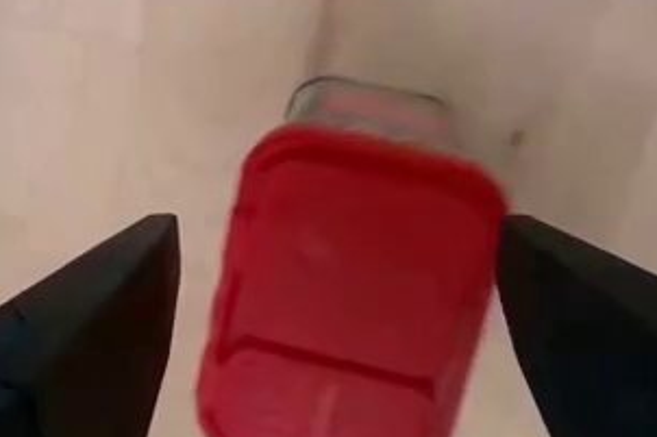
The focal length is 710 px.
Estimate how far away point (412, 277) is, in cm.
11.6
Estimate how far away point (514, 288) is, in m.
0.099
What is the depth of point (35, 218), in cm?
21.5
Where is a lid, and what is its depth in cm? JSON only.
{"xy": [357, 264], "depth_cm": 11.7}
